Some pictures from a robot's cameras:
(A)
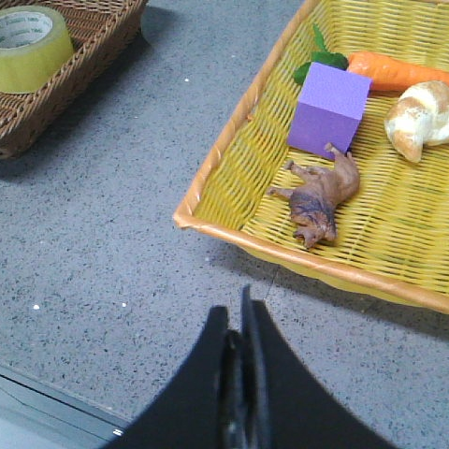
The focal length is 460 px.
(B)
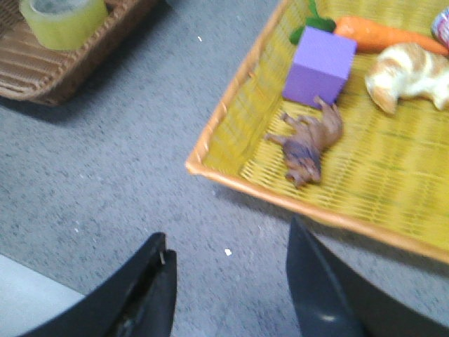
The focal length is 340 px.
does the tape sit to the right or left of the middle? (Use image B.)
Left
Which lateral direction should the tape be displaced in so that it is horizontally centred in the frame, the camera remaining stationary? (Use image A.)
Right
